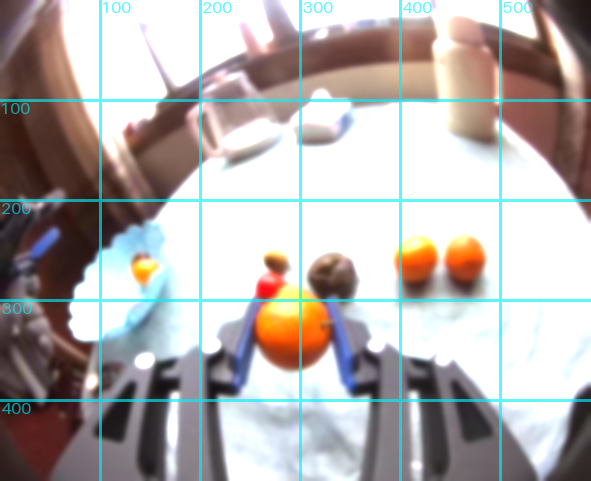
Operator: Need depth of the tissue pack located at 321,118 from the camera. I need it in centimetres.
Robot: 37.7cm
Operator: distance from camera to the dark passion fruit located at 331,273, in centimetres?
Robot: 18.7cm
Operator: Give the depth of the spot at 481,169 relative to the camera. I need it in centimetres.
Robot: 22.7cm
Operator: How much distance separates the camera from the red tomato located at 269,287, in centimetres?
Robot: 20.0cm
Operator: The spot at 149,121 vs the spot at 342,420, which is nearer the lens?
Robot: the spot at 342,420
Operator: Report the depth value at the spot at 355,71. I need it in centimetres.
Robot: 49.5cm
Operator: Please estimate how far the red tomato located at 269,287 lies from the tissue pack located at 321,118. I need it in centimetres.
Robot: 33.2cm
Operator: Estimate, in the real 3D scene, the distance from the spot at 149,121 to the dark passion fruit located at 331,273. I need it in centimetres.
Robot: 99.4cm
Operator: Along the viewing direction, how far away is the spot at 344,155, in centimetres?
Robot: 33.7cm
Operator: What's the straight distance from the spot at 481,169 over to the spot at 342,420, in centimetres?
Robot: 34.1cm
